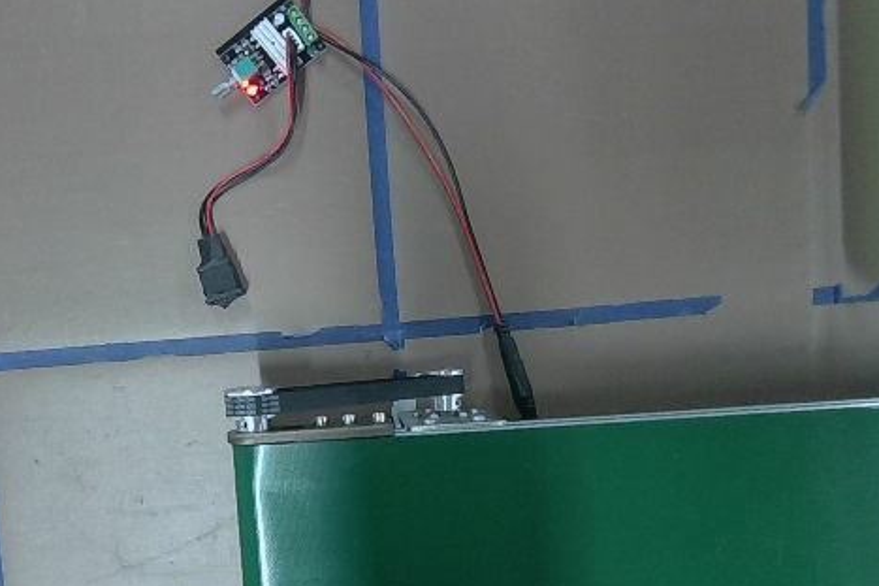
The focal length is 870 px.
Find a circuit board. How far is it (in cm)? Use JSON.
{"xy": [255, 53], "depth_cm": 47.2}
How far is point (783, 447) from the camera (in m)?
0.426
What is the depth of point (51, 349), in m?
0.493
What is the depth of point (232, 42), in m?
0.472
